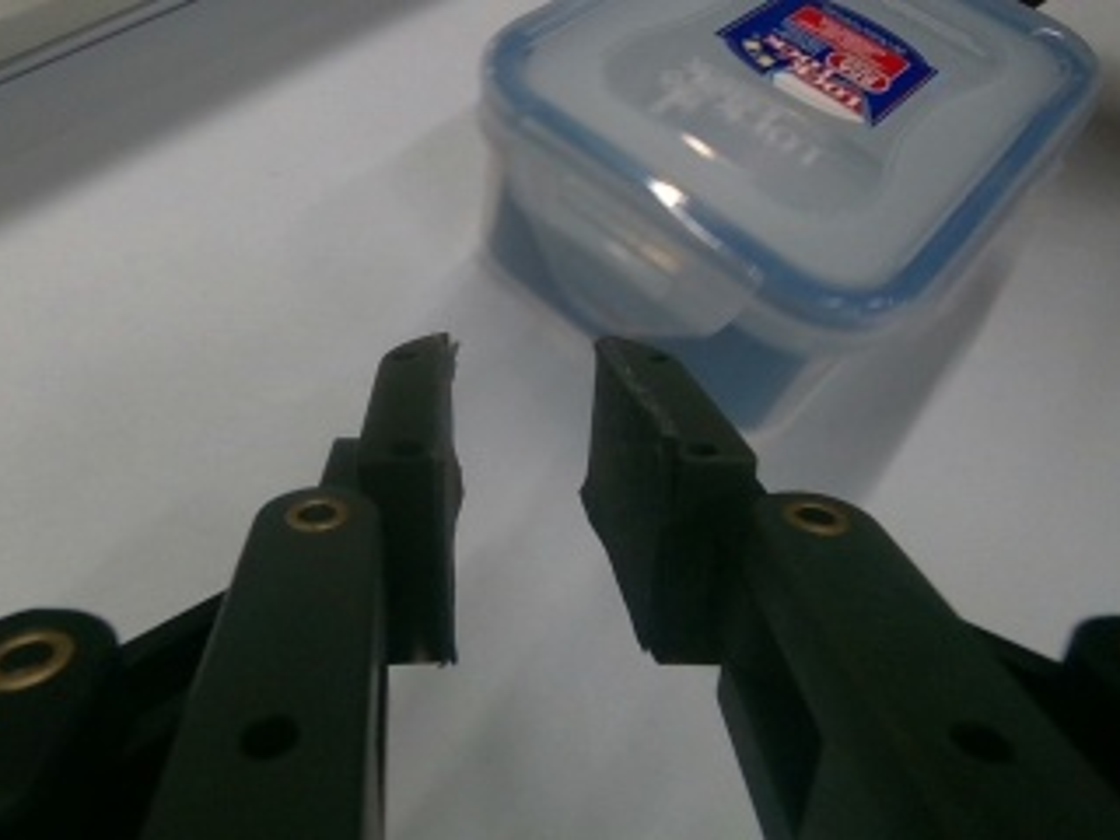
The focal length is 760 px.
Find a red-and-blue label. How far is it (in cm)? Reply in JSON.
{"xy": [831, 57], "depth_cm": 15.0}
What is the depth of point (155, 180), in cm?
18.5
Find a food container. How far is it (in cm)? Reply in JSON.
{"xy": [775, 159], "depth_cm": 13.4}
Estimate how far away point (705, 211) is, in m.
0.127
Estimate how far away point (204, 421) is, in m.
0.151
